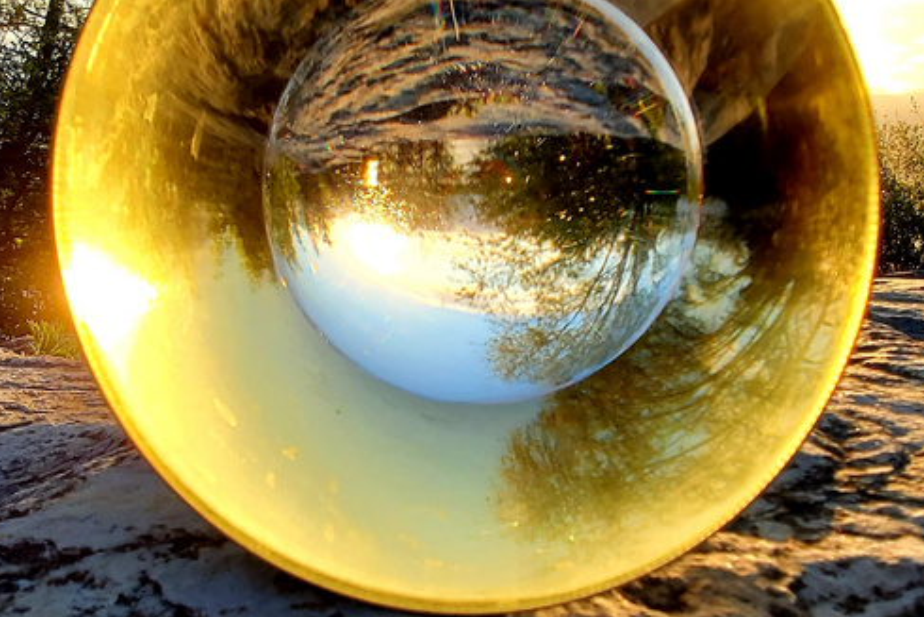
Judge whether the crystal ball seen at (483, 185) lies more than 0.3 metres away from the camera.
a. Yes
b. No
b
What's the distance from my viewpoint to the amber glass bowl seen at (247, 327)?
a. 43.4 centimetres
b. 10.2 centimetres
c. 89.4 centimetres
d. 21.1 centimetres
d
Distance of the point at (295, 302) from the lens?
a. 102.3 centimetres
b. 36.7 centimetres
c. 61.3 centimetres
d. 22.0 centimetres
d
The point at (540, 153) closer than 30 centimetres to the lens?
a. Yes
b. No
a
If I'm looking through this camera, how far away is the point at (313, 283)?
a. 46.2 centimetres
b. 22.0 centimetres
b
